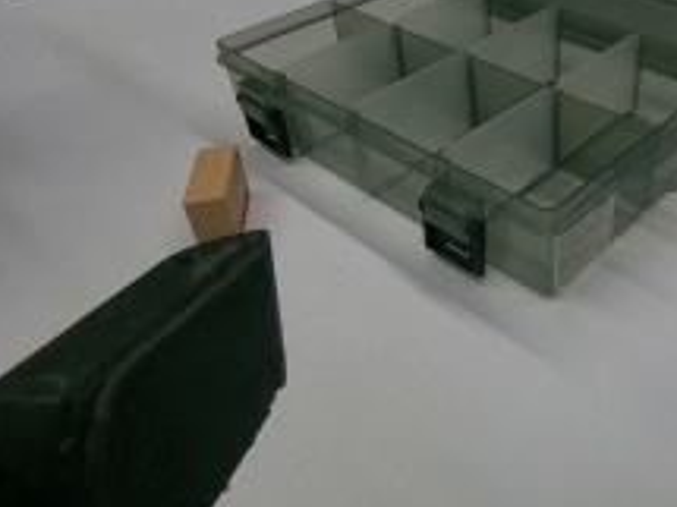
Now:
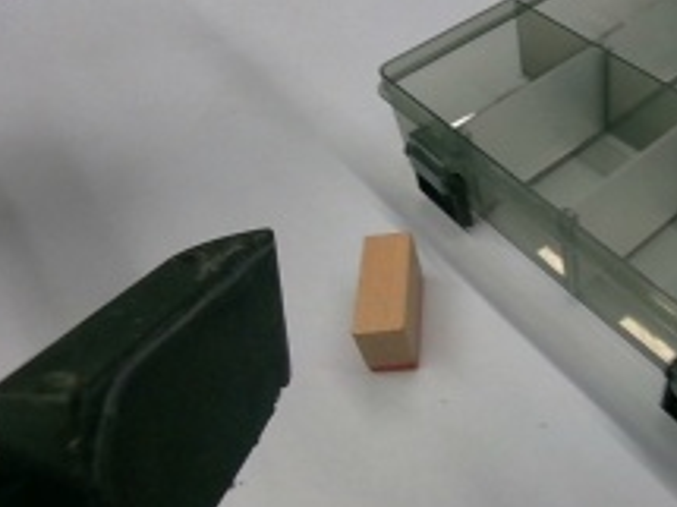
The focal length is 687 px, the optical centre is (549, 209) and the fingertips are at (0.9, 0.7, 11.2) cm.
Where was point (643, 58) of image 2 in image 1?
[424, 30]
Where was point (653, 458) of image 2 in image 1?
[419, 282]
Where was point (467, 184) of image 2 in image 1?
[285, 116]
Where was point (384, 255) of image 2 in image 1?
[214, 158]
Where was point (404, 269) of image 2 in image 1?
[229, 165]
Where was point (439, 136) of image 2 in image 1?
[262, 80]
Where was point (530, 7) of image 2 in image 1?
[348, 8]
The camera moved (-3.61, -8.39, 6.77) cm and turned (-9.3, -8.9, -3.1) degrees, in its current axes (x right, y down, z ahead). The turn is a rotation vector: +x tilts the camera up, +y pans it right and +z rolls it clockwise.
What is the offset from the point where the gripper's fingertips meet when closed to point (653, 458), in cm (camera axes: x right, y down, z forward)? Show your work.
Same point in image 1: (419, 282)
Lens distortion: small
Without the rotation = (419, 282) rotated by (9.3, 8.9, 3.1) degrees = (527, 166)
Disparity in y = 166 - 458 = -292 px
Pixels from centre = 166 - 209 = -43 px
Depth = (focal length * move down - pixels from centre * move ahead) / disparity = (687 * (-8.39) - (-43) * 6.77) / (-292) = (-5763.93 - (-291.11)) / (-292) = -5472.82 / (-292) = 18.7 cm
Right of the camera = (x - centre x) * depth / focal length = (653 - 549) * 18.7 / 687 = 2.8 cm
Down from the camera = (y - centre y) * depth / focal length = (458 - 209) * 18.7 / 687 = 6.8 cm
Offset = (right, down, depth) - fingertips = (2.8, 6.8, 18.7) - (0.9, 0.7, 11.2) = (1.9, 6.1, 7.5) cm
Is that point where the fingertips would close? no
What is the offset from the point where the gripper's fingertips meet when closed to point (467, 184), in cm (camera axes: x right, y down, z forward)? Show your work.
Same point in image 1: (285, 116)
Lens distortion: small
Without the rotation = (285, 116) rotated by (9.3, 8.9, 3.1) degrees = (403, -6)
Disparity in y = -6 - 184 = -190 px
Pixels from centre = -6 - 209 = -215 px
Depth = (focal length * move down - pixels from centre * move ahead) / disparity = (687 * (-8.39) - (-215) * 6.77) / (-190) = (-5763.93 - (-1455.55)) / (-190) = -4308.38 / (-190) = 22.7 cm
Right of the camera = (x - centre x) * depth / focal length = (467 - 549) * 22.7 / 687 = -2.7 cm
Down from the camera = (y - centre y) * depth / focal length = (184 - 209) * 22.7 / 687 = -0.8 cm
Offset = (right, down, depth) - fingertips = (-2.7, -0.8, 22.7) - (0.9, 0.7, 11.2) = (-3.6, -1.5, 11.5) cm
Is that point where the fingertips would close? no
